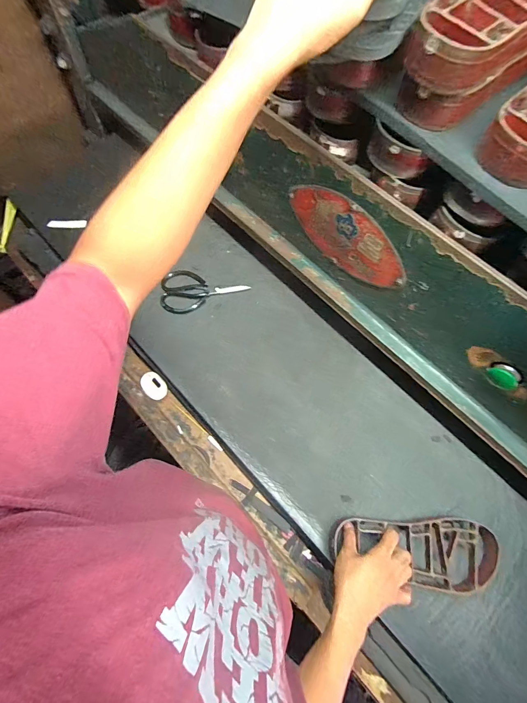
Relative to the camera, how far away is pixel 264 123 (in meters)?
0.482

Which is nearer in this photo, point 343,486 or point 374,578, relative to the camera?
point 374,578

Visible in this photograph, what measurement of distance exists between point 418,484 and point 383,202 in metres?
0.481

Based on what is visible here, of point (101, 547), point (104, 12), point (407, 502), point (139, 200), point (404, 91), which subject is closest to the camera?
point (101, 547)

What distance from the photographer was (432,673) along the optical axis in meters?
0.491

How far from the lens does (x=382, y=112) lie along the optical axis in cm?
37.8

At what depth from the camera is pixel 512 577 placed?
0.529 metres

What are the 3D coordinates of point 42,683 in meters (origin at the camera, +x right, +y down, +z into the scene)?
(-0.103, 0.155, 0.151)

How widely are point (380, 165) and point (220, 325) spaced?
398 mm

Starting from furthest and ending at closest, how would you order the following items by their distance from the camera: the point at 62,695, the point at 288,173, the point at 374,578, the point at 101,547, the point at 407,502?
the point at 407,502, the point at 288,173, the point at 374,578, the point at 101,547, the point at 62,695

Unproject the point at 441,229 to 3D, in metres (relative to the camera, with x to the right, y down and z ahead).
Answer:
(0.225, -0.155, 0.410)

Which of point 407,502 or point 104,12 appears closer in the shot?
point 407,502

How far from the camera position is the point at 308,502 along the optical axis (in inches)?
22.25

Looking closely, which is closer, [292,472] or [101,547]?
[101,547]

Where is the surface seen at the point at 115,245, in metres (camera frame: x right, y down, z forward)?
(-0.134, -0.096, 0.293)

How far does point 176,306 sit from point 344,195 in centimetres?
39.6

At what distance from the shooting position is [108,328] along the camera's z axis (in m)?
0.275

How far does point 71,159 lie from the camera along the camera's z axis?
104.6 cm

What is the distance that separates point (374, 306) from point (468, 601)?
0.494 meters

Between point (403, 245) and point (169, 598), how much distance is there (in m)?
0.470

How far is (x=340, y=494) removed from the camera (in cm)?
57.7

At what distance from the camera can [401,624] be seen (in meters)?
0.509

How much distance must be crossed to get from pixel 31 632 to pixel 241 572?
26.8cm
